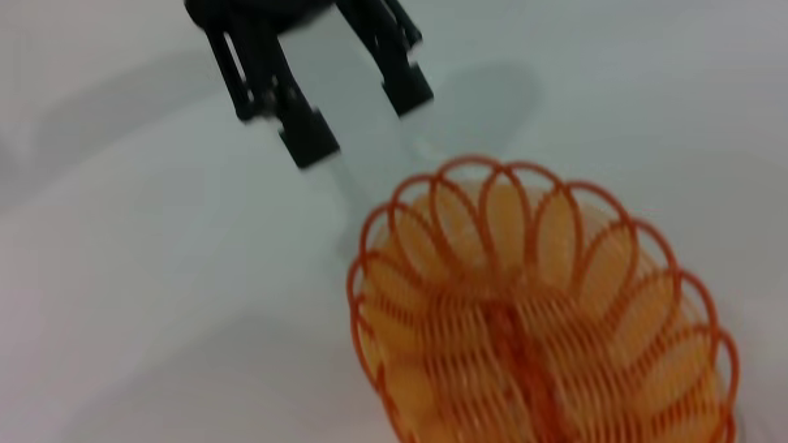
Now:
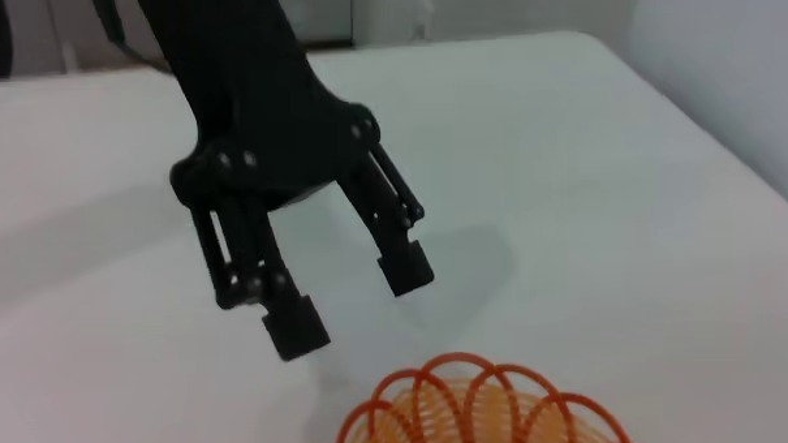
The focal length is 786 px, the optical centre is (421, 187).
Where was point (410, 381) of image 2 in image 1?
[426, 185]
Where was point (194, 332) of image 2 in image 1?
[231, 173]
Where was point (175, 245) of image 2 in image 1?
[205, 100]
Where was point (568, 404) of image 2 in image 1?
[573, 191]
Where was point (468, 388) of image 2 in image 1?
[480, 189]
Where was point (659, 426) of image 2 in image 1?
[671, 220]
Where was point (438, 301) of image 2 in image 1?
[457, 130]
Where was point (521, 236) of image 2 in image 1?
[536, 66]
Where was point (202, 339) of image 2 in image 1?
[239, 178]
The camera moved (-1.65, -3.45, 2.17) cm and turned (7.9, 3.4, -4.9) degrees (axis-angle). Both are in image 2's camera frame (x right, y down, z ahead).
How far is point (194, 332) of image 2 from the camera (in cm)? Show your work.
Same point in image 1: (231, 173)
Lens distortion: small
With the camera's turn undone = (231, 173) rotated by (-7.9, -3.4, 4.9) degrees = (177, 264)
Shift in y = 264 − 332 = -68 px
Pixels from centre = 264 − 187 = 77 px
Depth = (focal length × move down − pixels from centre × move ahead) ÷ shift = (786 × (-3.45) − 77 × 2.17) ÷ (-68) = (-2711.7 − 167.09) ÷ (-68) = -2878.79 ÷ (-68) = 42.3 cm
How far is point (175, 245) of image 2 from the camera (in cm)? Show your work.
Same point in image 1: (205, 100)
Lens distortion: small
With the camera's turn undone = (205, 100) rotated by (-7.9, -3.4, 4.9) degrees = (159, 188)
Shift in y = 188 − 245 = -57 px
Pixels from centre = 188 − 187 = 1 px
Depth = (focal length × move down − pixels from centre × move ahead) ÷ shift = (786 × (-3.45) − 1 × 2.17) ÷ (-57) = (-2711.7 − 2.17) ÷ (-57) = -2713.87 ÷ (-57) = 47.6 cm
